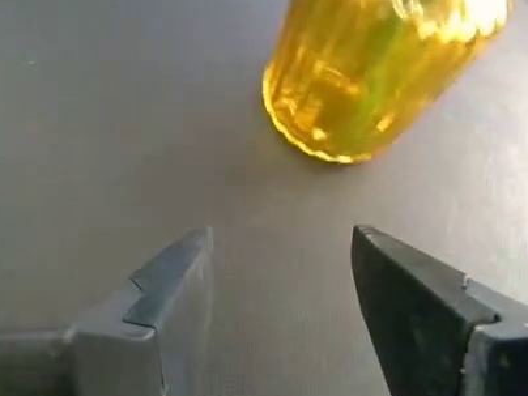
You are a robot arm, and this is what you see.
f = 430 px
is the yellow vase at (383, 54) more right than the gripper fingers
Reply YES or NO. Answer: YES.
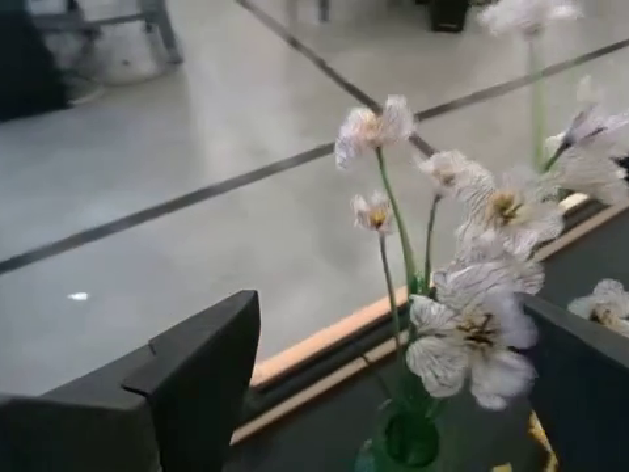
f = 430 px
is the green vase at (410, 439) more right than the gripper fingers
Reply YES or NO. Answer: YES.
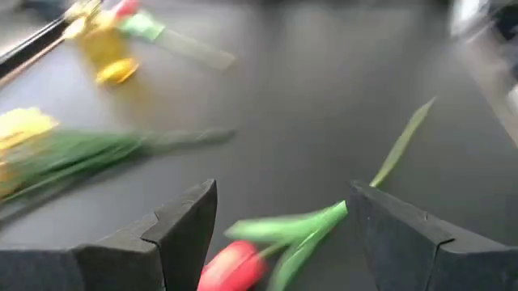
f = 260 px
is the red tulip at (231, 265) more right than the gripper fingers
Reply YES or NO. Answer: NO.
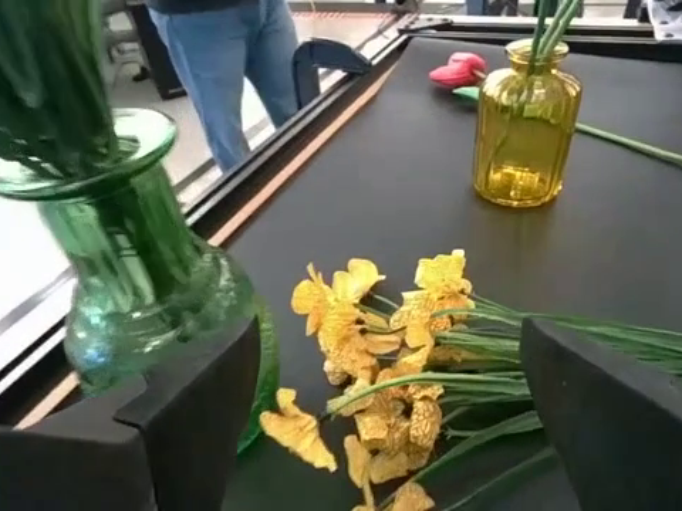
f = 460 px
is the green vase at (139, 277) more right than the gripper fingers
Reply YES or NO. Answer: NO.
